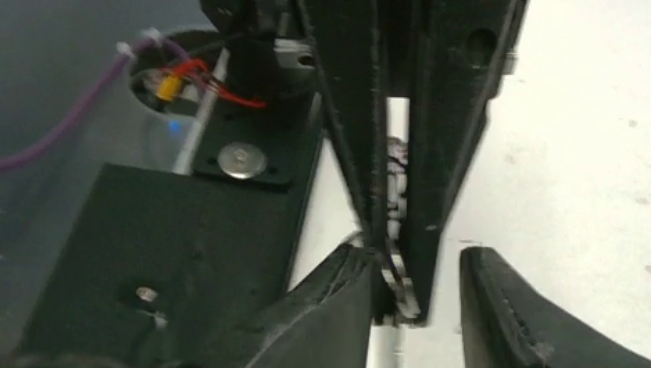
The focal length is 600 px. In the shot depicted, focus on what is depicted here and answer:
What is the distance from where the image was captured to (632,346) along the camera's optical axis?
0.355m

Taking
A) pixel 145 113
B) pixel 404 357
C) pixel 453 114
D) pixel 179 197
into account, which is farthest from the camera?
pixel 145 113

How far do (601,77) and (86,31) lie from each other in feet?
1.389

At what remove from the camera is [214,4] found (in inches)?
15.12

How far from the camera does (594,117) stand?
0.467 meters

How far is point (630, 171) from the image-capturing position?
0.436 m

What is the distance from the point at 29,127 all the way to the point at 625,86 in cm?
46.2

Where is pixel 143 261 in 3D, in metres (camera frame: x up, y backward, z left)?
(-0.047, -0.389, 0.108)

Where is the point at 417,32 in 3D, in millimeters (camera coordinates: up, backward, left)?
(37, -147, -23)

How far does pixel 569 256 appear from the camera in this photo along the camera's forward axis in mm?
393

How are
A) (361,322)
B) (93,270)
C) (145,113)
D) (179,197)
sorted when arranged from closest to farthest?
(361,322)
(93,270)
(179,197)
(145,113)

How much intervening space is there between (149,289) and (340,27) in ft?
0.915

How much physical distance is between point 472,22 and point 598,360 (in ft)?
0.286

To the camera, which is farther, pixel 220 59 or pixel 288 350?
pixel 220 59

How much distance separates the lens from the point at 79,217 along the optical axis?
1.330 ft

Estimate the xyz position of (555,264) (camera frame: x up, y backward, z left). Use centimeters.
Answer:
(-5.5, -38.9, -15.5)

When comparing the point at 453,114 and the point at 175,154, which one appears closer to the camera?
the point at 453,114

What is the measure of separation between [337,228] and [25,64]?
0.264 metres

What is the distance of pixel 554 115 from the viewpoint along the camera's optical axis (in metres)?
0.468

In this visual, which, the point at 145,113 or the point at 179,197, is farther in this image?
the point at 145,113

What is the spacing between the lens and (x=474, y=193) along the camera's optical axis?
1.383ft

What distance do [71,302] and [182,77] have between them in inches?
6.79

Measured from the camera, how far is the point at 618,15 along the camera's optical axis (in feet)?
1.791
